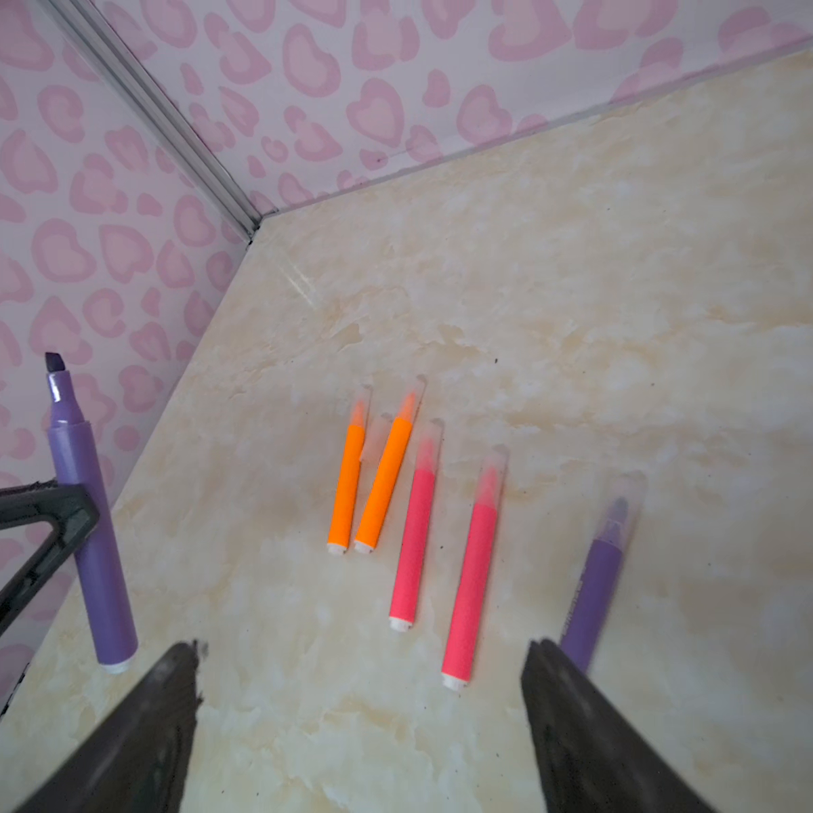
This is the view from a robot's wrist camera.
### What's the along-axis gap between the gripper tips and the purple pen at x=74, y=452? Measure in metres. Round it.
0.09 m

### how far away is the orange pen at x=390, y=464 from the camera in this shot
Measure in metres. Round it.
0.34 m

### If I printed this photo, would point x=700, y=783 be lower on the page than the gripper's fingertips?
yes

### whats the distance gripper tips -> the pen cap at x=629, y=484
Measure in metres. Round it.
0.23 m

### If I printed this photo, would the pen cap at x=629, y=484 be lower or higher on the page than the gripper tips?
higher

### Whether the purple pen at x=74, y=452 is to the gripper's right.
no

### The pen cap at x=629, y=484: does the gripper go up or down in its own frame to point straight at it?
down

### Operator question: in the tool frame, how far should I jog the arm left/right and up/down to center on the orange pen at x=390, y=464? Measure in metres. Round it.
0.03 m to the right, then 0.10 m down

